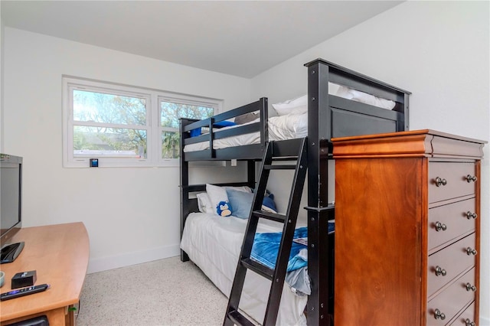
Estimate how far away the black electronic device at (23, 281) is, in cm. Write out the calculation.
Opposite edges: (11, 281), (36, 277)
Actual size ≈ 10.9 cm
Size in pixels = √((36 − 11)² + (281 − 277)²) = 25 px
Focal length ≈ 260 px
Depth = focal length × actual size / size in pixels = 260 × 10.9 / 25 = 113.4 cm
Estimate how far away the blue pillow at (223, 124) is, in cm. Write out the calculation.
Opposite edges: (213, 125), (234, 122)
Actual size ≈ 22.6 cm
Size in pixels = √((234 − 213)² + (125 − 122)²) = 21 px
Depth = focal length × actual size / size in pixels = 260 × 22.6 / 21 = 279.8 cm
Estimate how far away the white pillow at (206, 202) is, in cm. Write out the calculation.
Opposite edges: (199, 192), (207, 213)
Actual size ≈ 25.8 cm
Size in pixels = √((207 − 199)² + (213 − 192)²) = 22 px
Depth = focal length × actual size / size in pixels = 260 × 25.8 / 22 = 304.9 cm
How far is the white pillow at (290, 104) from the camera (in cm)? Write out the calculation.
Opposite edges: (273, 108), (307, 99)
Actual size ≈ 25.3 cm
Size in pixels = √((307 − 273)² + (108 − 99)²) = 35 px
Depth = focal length × actual size / size in pixels = 260 × 25.3 / 35 = 187.9 cm
